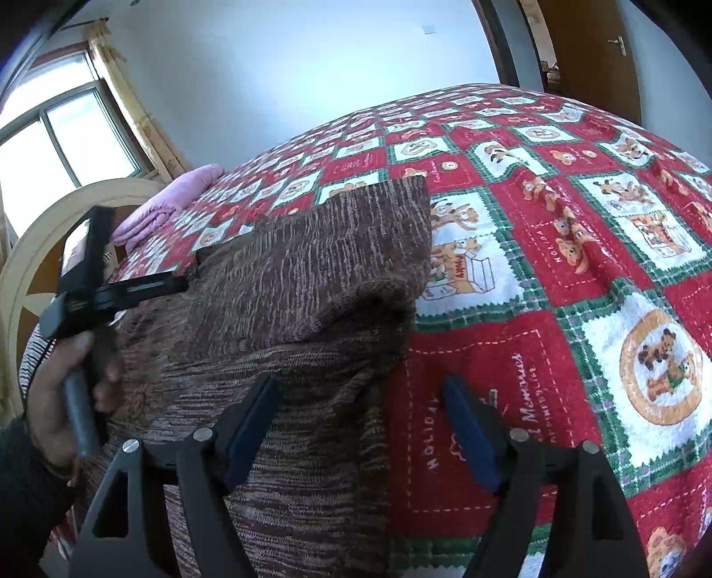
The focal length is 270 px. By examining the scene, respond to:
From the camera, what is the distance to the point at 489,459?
62 mm

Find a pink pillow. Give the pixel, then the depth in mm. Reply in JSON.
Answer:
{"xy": [178, 196], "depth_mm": 905}

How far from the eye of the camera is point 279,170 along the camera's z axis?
1.878ft

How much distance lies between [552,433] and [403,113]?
2.452 feet

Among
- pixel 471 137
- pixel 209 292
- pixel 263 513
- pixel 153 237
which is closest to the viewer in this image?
pixel 263 513

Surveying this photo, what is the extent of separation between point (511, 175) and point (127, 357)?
47.7 centimetres

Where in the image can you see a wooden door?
[582, 53]

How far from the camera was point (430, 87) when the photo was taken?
1486mm

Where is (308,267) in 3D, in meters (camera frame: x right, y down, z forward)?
(-0.036, -0.027, 0.191)

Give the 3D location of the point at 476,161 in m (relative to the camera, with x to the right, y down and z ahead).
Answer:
(0.128, -0.158, 0.248)

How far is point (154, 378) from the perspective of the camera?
7.86 inches

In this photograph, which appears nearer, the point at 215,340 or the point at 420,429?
the point at 420,429

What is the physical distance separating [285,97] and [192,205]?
1.304 metres

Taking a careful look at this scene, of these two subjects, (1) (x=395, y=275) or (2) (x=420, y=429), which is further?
(1) (x=395, y=275)

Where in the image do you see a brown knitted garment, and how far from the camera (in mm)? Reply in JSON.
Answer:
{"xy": [312, 284], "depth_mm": 176}

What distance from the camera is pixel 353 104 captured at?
160.0 centimetres

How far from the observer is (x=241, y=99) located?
1489mm

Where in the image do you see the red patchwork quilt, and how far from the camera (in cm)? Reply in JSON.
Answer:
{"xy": [578, 231], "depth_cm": 12.4}

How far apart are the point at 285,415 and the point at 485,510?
0.318 feet

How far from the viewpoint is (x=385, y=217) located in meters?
0.197

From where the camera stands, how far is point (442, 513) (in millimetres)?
76
